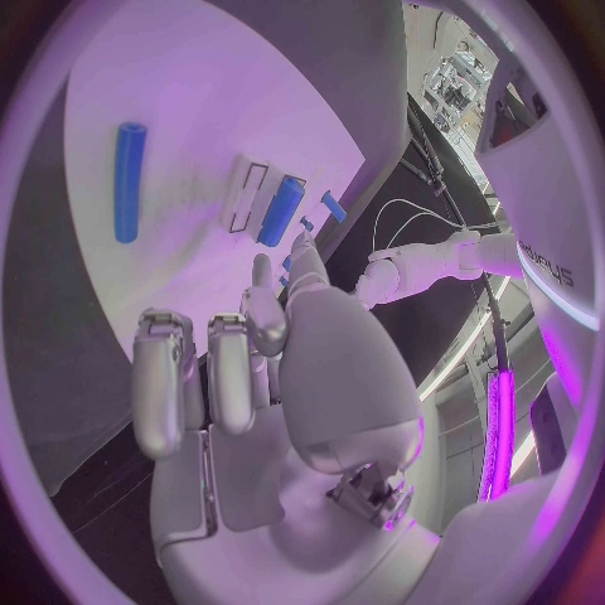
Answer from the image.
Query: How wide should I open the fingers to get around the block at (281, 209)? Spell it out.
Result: Two centimetres.
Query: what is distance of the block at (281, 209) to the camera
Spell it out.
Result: Fifteen centimetres.
